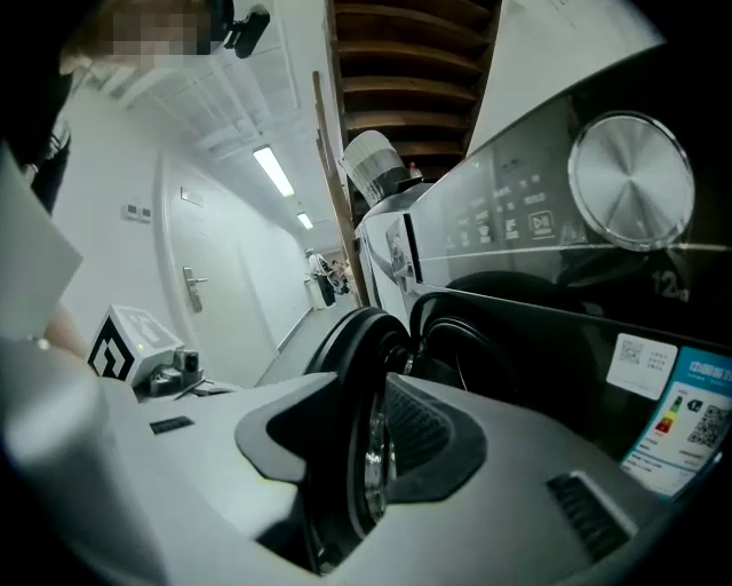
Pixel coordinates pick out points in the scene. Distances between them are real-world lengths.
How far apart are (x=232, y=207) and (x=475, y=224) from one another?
2.43 m

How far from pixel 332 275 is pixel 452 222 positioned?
3894mm

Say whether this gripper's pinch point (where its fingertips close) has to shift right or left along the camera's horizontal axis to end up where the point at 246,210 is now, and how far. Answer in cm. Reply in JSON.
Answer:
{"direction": "left", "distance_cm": 163.9}

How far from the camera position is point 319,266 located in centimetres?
384.4

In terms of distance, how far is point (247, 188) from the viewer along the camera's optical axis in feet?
6.67

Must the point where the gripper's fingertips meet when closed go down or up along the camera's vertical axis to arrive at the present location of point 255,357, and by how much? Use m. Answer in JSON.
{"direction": "down", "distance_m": 0.642}

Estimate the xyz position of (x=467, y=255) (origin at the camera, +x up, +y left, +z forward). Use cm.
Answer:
(3.6, -10.5, 16.6)

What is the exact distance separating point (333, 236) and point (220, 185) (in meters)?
3.11

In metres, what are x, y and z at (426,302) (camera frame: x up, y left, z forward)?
(-0.025, -0.112, 0.317)

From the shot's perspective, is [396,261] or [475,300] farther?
[396,261]

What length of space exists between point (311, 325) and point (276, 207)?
2.45 metres

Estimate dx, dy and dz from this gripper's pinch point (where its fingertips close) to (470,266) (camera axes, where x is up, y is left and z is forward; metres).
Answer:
(0.078, -0.116, 0.059)

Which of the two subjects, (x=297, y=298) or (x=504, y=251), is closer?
(x=504, y=251)

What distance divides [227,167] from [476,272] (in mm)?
2717

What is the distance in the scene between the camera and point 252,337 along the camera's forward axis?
157.6 cm

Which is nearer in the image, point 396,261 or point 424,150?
point 396,261

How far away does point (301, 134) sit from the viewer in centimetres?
158.2

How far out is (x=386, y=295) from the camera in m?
0.92

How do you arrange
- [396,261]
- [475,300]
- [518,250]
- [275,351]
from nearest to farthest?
[518,250], [475,300], [396,261], [275,351]

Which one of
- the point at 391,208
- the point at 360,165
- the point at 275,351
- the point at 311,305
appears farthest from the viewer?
the point at 311,305

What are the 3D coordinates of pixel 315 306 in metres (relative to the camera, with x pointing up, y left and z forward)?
(-0.414, 1.294, 4.204)

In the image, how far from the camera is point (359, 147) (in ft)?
2.80

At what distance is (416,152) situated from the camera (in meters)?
1.27

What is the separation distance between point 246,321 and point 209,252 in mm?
757

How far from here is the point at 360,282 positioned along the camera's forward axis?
6.035ft

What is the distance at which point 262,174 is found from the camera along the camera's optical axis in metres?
2.04

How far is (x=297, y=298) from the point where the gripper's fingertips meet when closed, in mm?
3553
